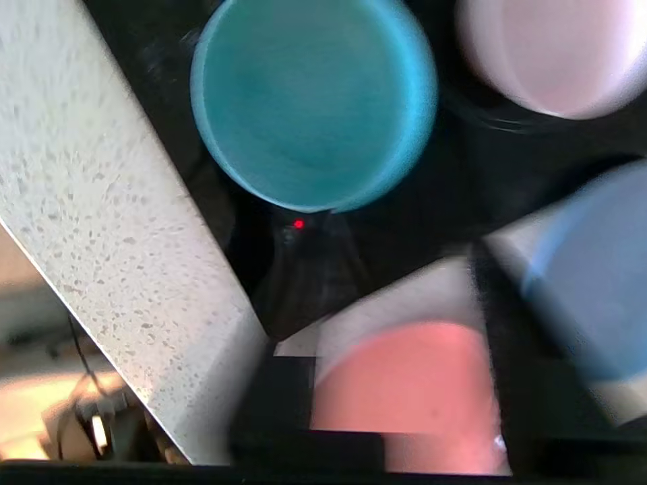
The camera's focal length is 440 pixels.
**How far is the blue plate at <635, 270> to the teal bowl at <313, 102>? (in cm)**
33 cm

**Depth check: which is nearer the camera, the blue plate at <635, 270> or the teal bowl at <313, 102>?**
the teal bowl

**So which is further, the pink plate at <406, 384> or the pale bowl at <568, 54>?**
the pink plate

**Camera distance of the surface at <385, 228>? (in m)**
0.32 m

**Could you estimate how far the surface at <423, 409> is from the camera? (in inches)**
15 in

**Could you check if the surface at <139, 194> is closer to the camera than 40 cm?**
yes

